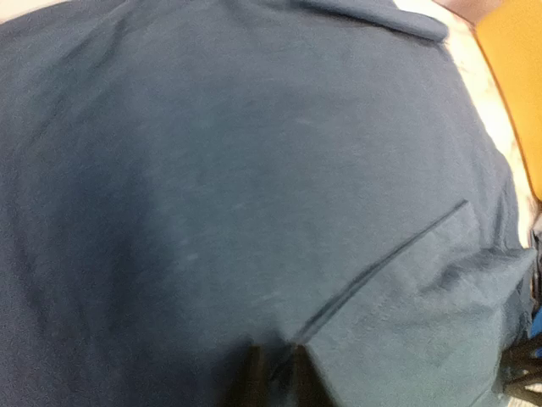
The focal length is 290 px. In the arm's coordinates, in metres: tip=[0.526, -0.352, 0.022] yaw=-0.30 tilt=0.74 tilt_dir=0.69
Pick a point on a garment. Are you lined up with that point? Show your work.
Garment: at (215, 163)
Spot straight below the gripper: (268, 350)
Gap right in the image ≈ -0.021 m
Gap up in the image ≈ 0.072 m
Image right, in the arm's axes = (cos(yaw), sin(yaw)) = (cos(-0.30), sin(-0.30)) = (0.955, -0.296)
Image up, in the arm's axes = (-sin(yaw), cos(yaw)) = (0.296, 0.955)
Move = gap right · image right + gap up · image up = -0.021 · (0.955, -0.296) + 0.072 · (0.296, 0.955) = (0.001, 0.075) m
Goal = tip + move = (0.526, -0.352) + (0.001, 0.075) = (0.527, -0.277) m
Length of the move = √(0.001² + 0.075²) = 0.075 m
Lined up (within 0.02 m)? 0.075 ≥ 0.02, so no
